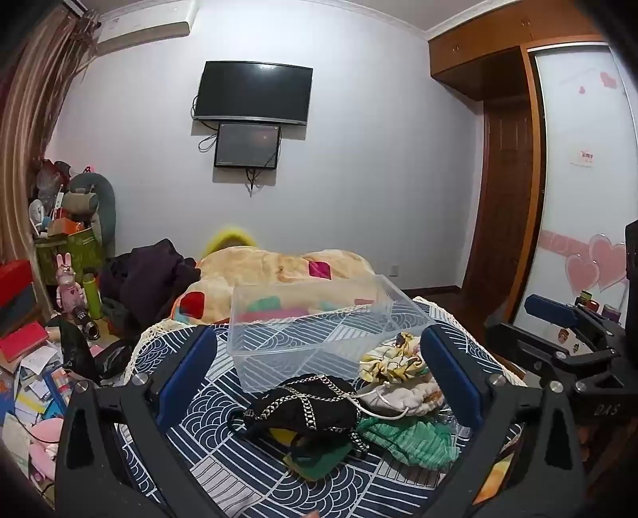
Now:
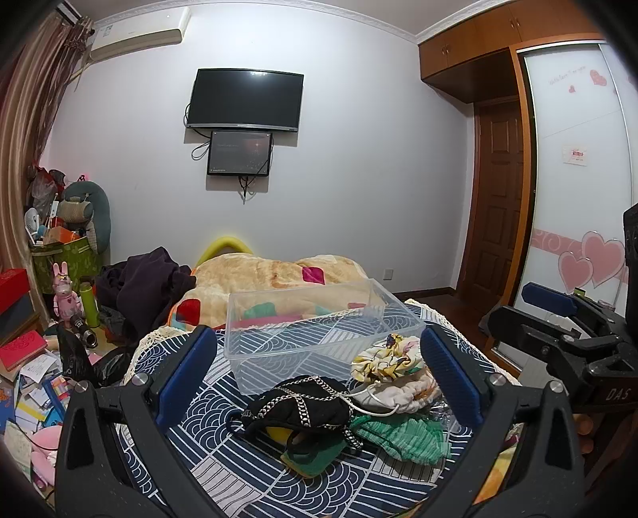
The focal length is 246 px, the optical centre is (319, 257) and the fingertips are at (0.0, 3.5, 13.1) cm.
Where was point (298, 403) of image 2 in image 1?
[304, 405]
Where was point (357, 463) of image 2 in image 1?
[362, 466]
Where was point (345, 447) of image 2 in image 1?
[351, 449]
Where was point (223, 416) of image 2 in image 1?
[225, 414]
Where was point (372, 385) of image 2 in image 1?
[380, 385]
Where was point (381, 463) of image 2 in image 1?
[387, 466]
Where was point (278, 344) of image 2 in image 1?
[283, 340]
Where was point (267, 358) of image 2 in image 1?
[272, 354]
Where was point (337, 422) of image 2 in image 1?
[343, 425]
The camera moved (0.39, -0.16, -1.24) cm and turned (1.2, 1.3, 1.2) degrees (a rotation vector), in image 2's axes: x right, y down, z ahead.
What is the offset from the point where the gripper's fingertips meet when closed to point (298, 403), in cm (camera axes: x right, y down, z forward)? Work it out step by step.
Match in image 1: (304, 405)
Lens distortion: too large to triangulate
Depth by eye ≈ 18.3 cm
Right of the camera ≈ -1.8 cm
Down from the camera ≈ 12.5 cm
From the fingertips = (right, down, depth) − fingertips = (-1.8, 12.5, 18.3) − (0.0, 3.5, 13.1) = (-1.8, 9.0, 5.2) cm
Is that point where the fingertips would close? no
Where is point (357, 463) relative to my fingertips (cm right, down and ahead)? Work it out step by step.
Match in image 1: (362, 466)
Lens distortion: too large to triangulate
Depth by eye ≈ 17.9 cm
Right of the camera ≈ 3.8 cm
Down from the camera ≈ 20.7 cm
From the fingertips = (right, down, depth) − fingertips = (3.8, 20.7, 17.9) − (0.0, 3.5, 13.1) = (3.8, 17.2, 4.8) cm
Is that point where the fingertips would close? no
